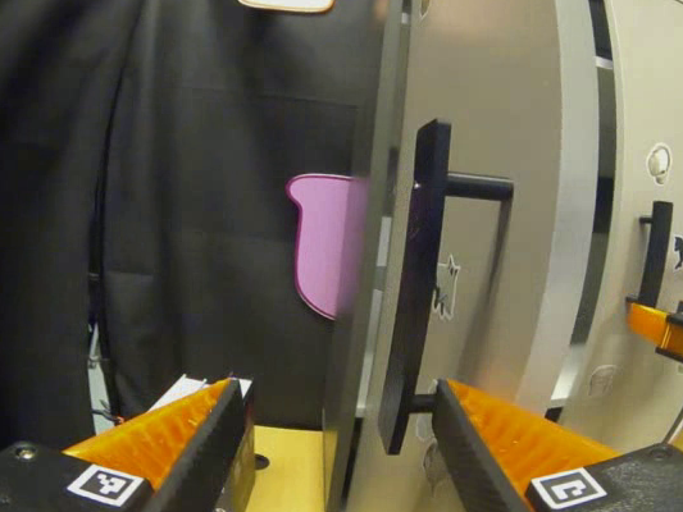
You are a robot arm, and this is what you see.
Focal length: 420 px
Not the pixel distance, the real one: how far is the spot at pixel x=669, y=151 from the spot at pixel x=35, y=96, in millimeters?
Close to 787 mm.

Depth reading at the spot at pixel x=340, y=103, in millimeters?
It's roughly 646 mm from the lens.

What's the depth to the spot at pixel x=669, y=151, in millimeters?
Approximately 334 mm.

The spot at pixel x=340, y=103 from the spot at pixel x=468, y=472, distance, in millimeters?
Around 659 mm, point to point.

